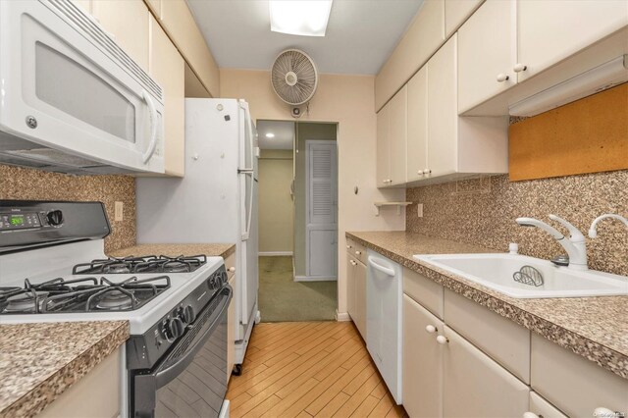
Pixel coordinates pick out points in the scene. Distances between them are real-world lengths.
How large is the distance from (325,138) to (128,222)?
3102mm

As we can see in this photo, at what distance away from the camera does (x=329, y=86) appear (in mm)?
2908

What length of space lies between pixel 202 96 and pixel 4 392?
8.41 ft

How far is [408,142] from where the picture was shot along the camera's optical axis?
2.18 meters

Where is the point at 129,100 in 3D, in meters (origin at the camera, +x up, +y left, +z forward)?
(0.37, 0.63, 1.02)

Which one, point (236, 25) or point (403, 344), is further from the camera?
point (236, 25)

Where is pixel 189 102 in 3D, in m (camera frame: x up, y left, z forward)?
(0.71, 0.83, 1.98)

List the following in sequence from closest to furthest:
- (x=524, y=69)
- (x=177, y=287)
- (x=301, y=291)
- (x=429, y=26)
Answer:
(x=177, y=287), (x=524, y=69), (x=429, y=26), (x=301, y=291)

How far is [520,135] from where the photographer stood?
1499 millimetres

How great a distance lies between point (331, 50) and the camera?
2498mm

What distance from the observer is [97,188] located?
148 centimetres

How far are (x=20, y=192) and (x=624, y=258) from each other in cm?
212

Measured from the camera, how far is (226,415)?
1322mm

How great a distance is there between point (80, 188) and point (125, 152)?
1.96ft

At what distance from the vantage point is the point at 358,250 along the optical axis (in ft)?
8.13

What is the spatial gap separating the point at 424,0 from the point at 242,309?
235cm

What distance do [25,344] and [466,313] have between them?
1126 millimetres

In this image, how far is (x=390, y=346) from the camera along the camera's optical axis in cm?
166

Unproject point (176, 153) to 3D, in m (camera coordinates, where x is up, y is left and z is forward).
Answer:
(0.33, 0.83, 1.78)

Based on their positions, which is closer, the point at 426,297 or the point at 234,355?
the point at 426,297

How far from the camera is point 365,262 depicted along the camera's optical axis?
7.45ft

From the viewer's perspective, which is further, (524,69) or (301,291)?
(301,291)

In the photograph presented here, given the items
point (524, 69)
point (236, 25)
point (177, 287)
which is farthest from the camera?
point (236, 25)
